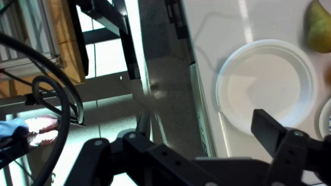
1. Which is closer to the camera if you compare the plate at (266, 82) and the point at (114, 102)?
the plate at (266, 82)
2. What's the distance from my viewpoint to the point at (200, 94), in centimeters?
50.3 cm
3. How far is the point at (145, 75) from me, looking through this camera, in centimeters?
136.3 cm
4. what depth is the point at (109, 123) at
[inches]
56.3 in
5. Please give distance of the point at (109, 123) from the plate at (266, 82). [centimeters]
122.4 cm
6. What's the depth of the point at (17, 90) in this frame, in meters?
0.503 m
